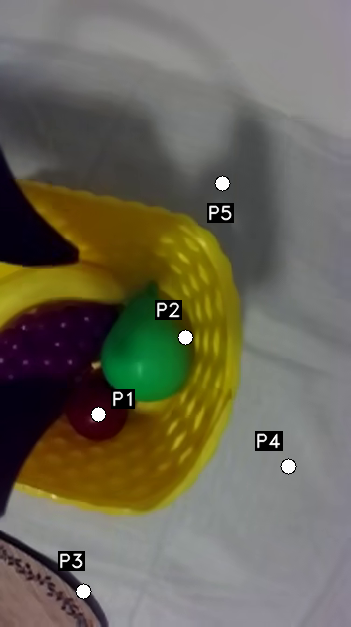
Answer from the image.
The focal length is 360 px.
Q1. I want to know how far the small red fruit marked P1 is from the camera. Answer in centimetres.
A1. 27.3 cm

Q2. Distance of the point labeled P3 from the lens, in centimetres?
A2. 29.7 cm

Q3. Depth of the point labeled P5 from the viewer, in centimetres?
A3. 33.2 cm

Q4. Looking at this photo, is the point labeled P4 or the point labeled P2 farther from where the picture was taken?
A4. the point labeled P4

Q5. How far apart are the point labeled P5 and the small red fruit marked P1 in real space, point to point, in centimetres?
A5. 23.9 cm

